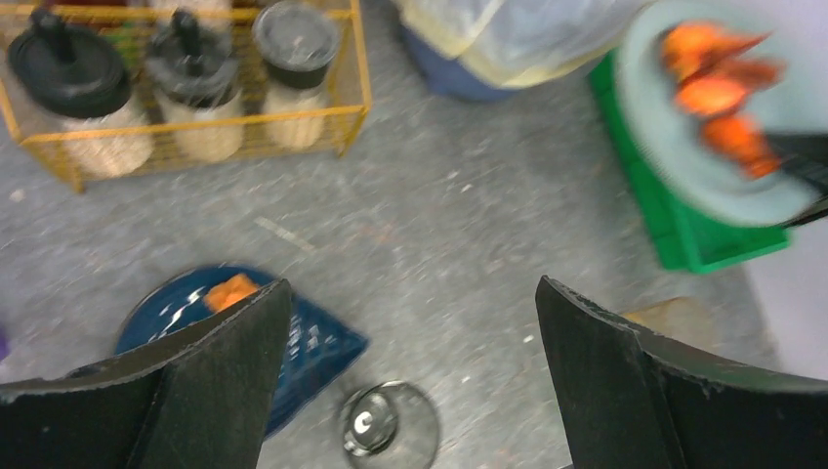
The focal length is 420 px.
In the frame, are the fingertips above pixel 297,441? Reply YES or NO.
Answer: YES
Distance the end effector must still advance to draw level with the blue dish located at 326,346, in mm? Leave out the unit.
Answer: 99
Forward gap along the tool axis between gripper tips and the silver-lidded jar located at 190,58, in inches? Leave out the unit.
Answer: 8.3
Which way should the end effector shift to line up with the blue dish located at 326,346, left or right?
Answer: left
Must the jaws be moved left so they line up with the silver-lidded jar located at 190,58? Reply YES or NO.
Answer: YES
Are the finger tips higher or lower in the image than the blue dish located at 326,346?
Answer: higher
